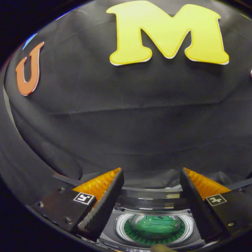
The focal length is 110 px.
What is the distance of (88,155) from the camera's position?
61.9 cm

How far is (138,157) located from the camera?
1.815ft

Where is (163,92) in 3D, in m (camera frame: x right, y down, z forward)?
(0.106, -0.117, 0.313)

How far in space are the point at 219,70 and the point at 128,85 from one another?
0.298m

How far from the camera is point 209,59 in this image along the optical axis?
0.647 ft

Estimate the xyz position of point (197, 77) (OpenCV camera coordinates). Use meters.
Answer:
(0.201, -0.172, 0.255)

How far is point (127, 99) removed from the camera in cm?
34.8

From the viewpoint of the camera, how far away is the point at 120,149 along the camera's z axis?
1.718 feet

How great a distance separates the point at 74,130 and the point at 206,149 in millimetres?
654

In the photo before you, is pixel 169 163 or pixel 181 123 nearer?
pixel 181 123

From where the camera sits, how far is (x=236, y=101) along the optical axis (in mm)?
265

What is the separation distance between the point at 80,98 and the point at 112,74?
150 mm

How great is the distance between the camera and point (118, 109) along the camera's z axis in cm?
37.8

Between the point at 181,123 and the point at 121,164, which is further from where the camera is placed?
the point at 121,164

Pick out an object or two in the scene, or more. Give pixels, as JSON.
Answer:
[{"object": "washing machine", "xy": [152, 215]}]

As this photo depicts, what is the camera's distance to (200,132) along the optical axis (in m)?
0.392

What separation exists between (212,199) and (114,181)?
0.334 feet
